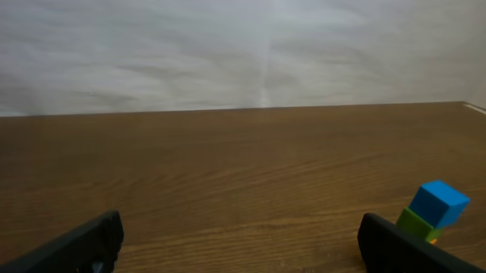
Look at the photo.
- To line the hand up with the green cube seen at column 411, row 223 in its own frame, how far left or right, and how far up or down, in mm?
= right: 158, then down: 103
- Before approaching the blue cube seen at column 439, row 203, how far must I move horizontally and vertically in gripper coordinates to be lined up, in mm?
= right: 166, then down: 70
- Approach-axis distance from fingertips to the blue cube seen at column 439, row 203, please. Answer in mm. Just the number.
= 102
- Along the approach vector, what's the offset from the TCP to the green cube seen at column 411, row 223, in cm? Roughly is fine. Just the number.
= 11
